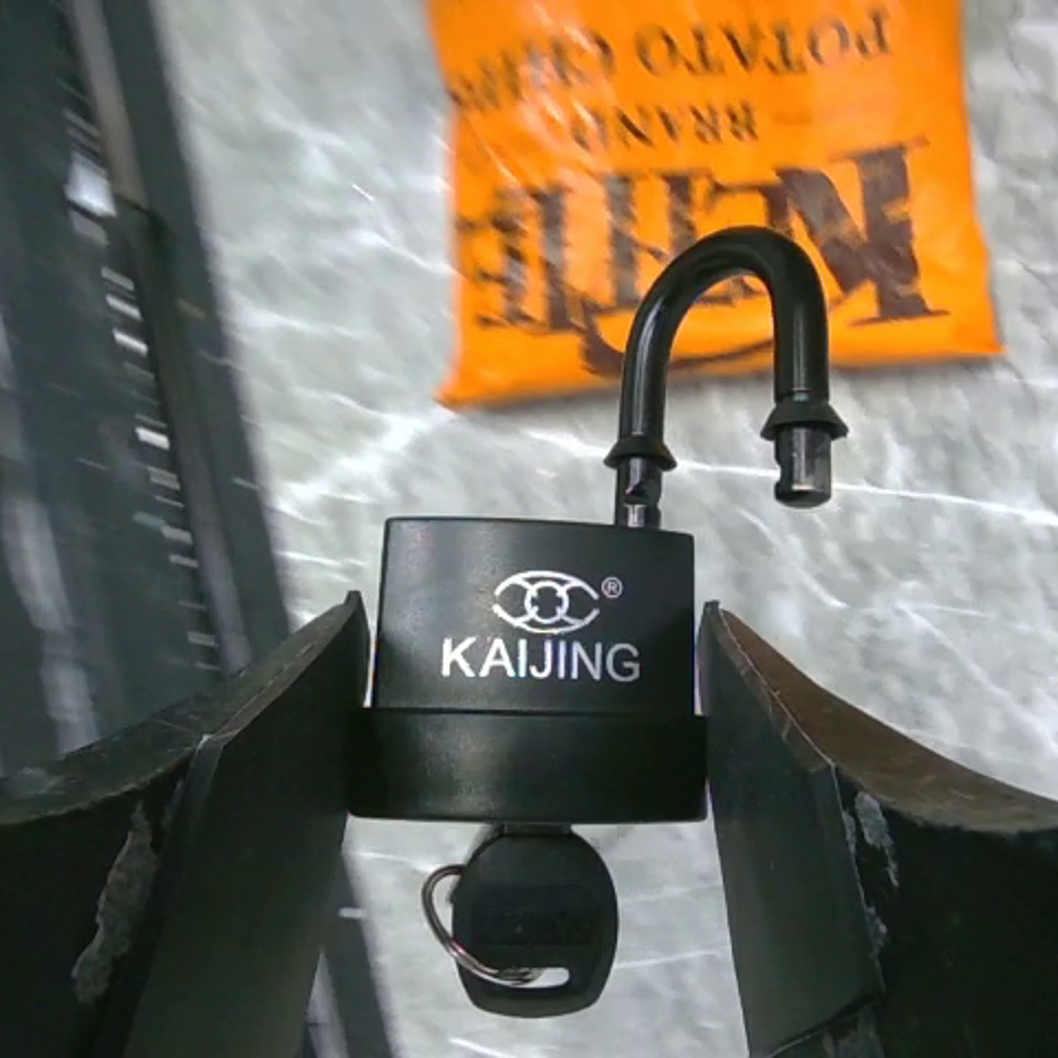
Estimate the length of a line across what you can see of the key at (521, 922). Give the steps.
True span ≈ 3.1 cm
Opposite edges: (521, 827), (521, 1017)
Apparent span = 1017 - 827 = 190 px
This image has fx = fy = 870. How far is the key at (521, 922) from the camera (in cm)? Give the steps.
Distance from the camera = focal length × true span / apparent span = 870 × 3.1 / 190 = 14.2 cm
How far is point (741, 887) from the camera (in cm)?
10.6
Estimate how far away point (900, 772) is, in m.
0.079
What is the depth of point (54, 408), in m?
0.343
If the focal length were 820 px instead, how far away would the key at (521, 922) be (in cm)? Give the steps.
Distance from the camera = focal length × true span / apparent span = 820 × 3.1 / 190 = 13.4 cm
